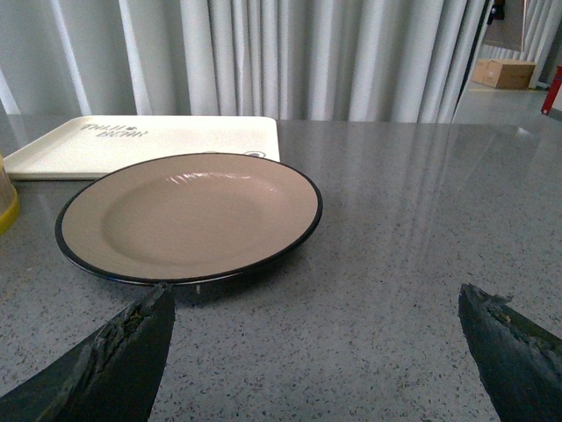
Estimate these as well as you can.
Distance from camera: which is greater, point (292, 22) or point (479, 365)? Point (292, 22).
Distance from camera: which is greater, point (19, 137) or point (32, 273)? Point (19, 137).
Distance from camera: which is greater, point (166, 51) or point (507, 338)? Point (166, 51).
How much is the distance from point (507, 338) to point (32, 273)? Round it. Roughly 0.34 meters.
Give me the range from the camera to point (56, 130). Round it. Roughly 0.60 meters.
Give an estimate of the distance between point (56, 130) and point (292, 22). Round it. Roughly 0.46 meters.
